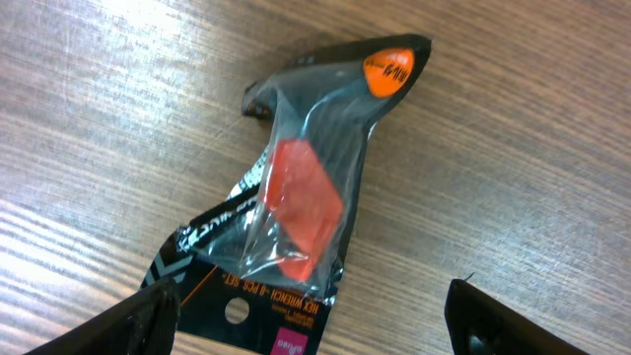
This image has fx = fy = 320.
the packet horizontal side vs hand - left
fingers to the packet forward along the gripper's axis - 2.5 centimeters
